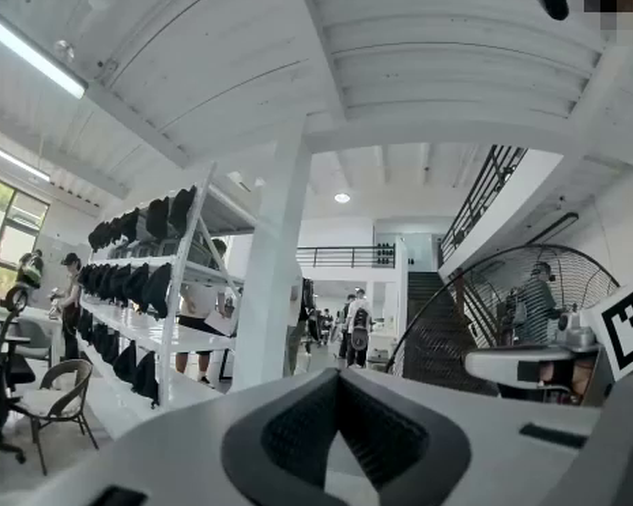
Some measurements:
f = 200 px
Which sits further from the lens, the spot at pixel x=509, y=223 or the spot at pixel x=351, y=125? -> the spot at pixel x=509, y=223
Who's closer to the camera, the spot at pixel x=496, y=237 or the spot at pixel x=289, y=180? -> the spot at pixel x=289, y=180
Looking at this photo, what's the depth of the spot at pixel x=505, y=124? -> 1.04 m
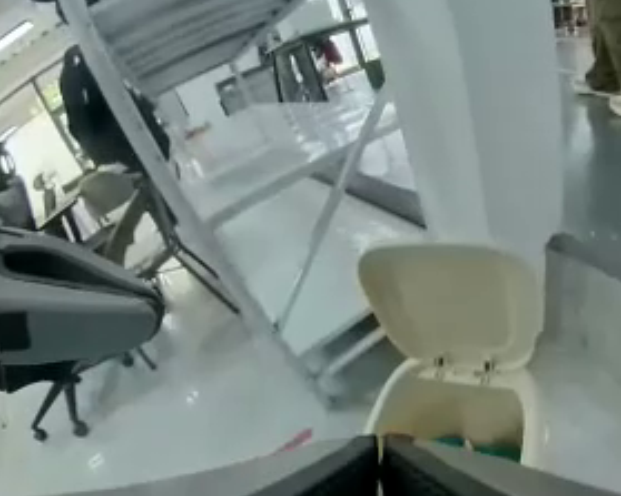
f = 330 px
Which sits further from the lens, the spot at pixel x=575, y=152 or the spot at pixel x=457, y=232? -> the spot at pixel x=575, y=152
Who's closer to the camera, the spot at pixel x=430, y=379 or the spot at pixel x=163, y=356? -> the spot at pixel x=430, y=379
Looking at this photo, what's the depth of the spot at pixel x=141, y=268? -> 1.26 m
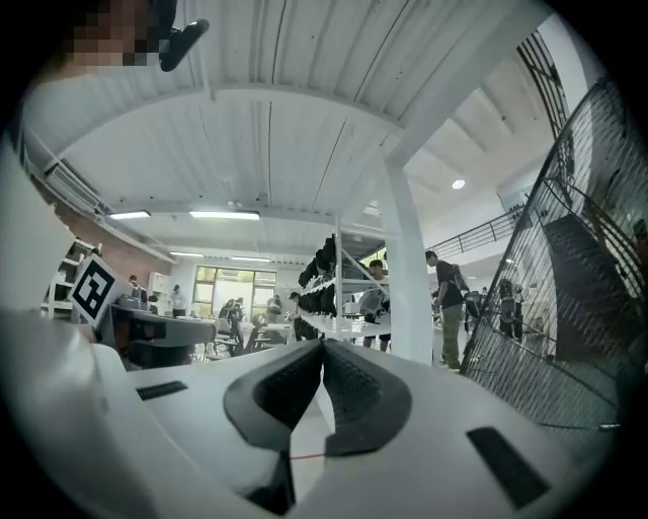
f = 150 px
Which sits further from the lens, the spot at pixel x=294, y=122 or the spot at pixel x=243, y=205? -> the spot at pixel x=243, y=205
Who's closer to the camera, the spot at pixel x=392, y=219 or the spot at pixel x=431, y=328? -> the spot at pixel x=431, y=328
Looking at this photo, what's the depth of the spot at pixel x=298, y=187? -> 2.11 m
